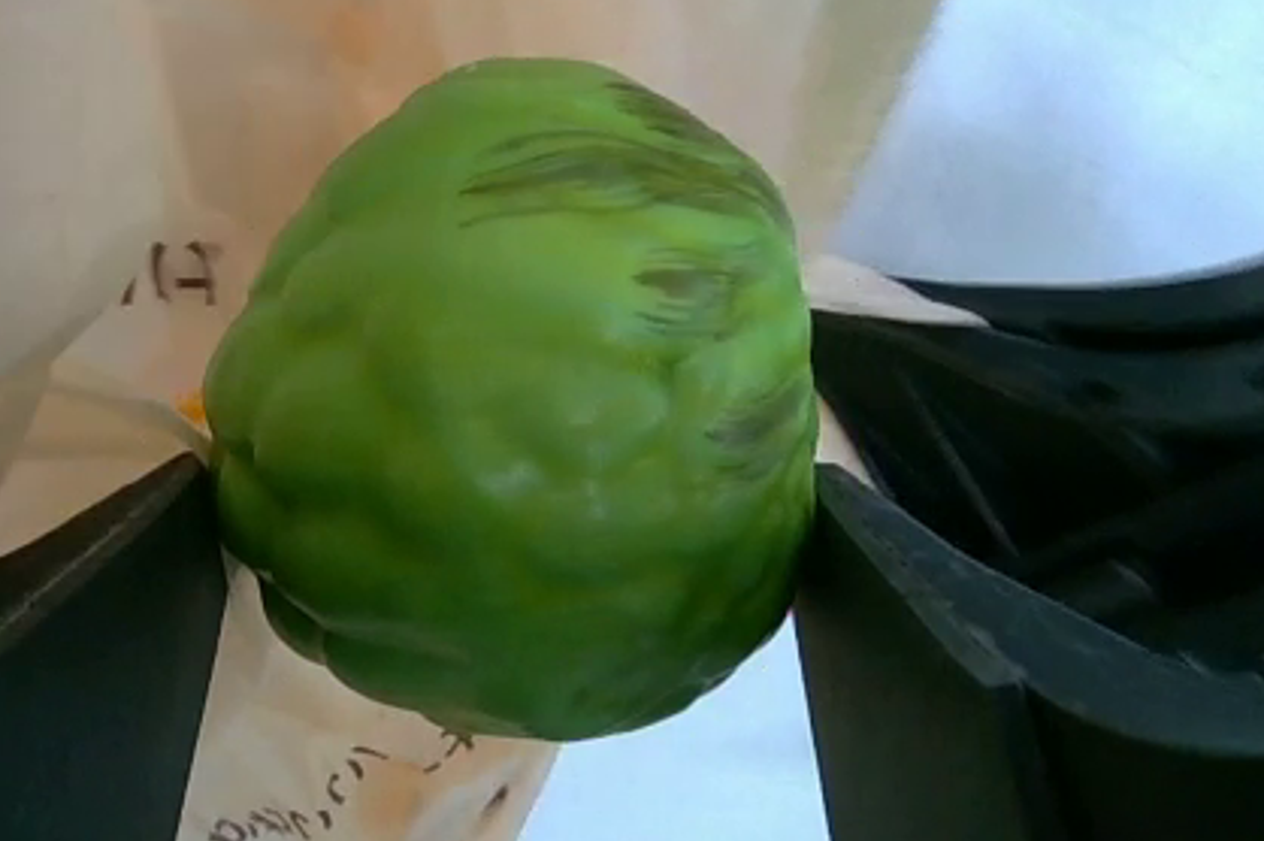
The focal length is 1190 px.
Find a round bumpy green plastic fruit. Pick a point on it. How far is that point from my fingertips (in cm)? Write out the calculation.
Where the fingertips would meet: at (514, 480), depth ≈ 14.9 cm
Round bumpy green plastic fruit: at (512, 400), depth ≈ 10.9 cm
Forward = object depth − fingertip depth = 10.9 − 14.9 = -4.0 cm
Right of the fingertips ≈ 0.1 cm
Down from the fingertips ≈ -1.2 cm
Straight-line distance = √(forward² + right² + down²) = √((-4.0)² + 0.1² + (-1.2)²) = 4.2 cm
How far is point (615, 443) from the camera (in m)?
0.110
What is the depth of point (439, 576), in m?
0.113
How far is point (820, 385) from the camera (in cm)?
27.0
